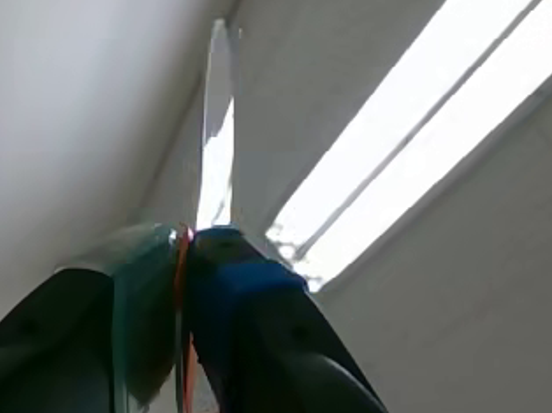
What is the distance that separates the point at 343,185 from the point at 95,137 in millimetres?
722

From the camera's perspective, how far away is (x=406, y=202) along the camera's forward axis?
1920 mm

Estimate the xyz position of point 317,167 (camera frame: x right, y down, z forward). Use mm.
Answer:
(119, -111, 2025)

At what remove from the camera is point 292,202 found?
2155 mm

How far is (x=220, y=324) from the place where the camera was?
0.104 m

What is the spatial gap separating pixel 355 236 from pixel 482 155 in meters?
0.515

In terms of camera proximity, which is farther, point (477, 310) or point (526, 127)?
point (477, 310)

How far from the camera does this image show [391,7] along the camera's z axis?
1.653 m

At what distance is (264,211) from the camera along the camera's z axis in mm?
2233

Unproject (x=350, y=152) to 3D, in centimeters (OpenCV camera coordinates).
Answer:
(20.7, -15.1, 194.2)

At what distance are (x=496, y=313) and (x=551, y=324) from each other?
14.7cm

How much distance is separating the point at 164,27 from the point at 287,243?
0.859 m

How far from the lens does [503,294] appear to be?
1.854m

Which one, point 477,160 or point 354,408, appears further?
point 477,160

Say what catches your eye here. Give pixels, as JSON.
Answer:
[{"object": "thin clear strip", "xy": [217, 122]}]

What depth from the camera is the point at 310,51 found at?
184.6cm

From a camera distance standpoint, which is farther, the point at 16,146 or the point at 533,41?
the point at 16,146

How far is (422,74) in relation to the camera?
1.710 metres
